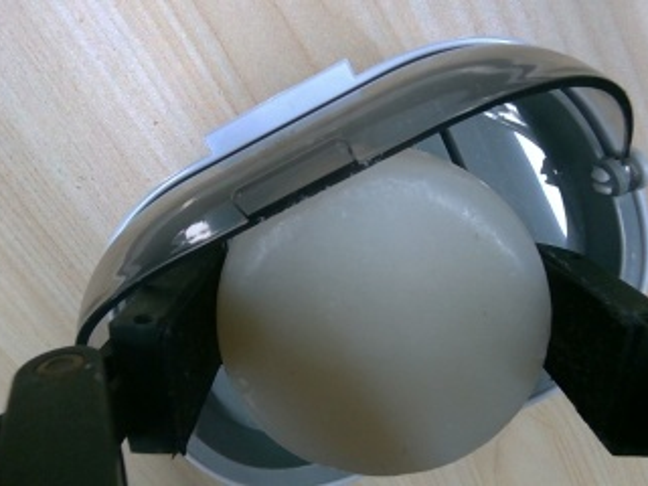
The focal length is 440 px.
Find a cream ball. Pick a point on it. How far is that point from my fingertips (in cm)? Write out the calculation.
Where the fingertips would meet: pixel (372, 268), depth ≈ 11.2 cm
Cream ball: pixel (385, 325), depth ≈ 7.7 cm
Forward = object depth - fingertip depth = 7.7 - 11.2 = -3.5 cm
Right of the fingertips ≈ 0.0 cm
Down from the fingertips ≈ 0.8 cm
Distance = √(forward² + right² + down²) = √((-3.5)² + 0.0² + 0.8²) = 3.6 cm
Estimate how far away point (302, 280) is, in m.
0.076
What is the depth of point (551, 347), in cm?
8.8
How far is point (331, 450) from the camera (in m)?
0.085
